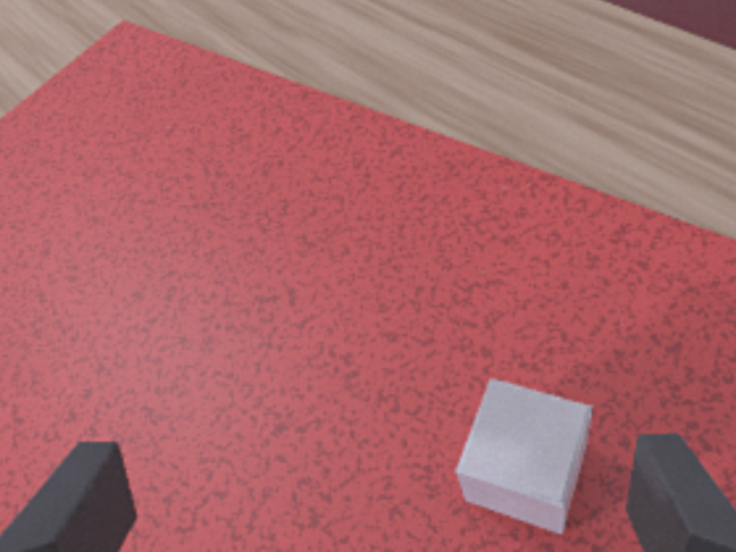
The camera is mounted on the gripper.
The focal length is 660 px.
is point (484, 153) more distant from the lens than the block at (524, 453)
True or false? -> true
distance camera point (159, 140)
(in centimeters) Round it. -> 31
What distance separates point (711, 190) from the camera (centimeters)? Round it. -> 23
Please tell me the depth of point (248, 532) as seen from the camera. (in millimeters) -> 196
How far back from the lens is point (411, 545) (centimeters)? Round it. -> 18
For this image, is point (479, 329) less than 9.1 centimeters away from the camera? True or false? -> false
